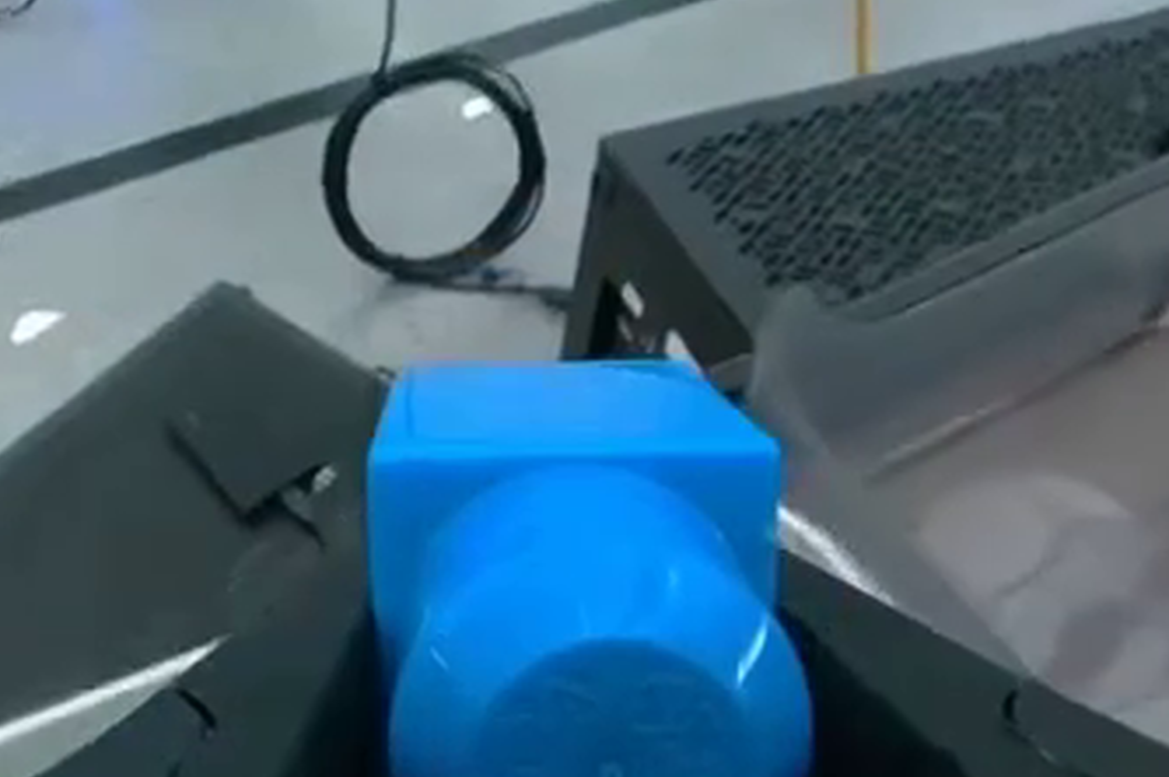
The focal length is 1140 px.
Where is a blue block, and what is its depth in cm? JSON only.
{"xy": [596, 733], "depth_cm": 7.6}
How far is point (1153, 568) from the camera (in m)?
0.248
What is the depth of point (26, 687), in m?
0.573
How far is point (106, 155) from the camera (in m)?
1.607
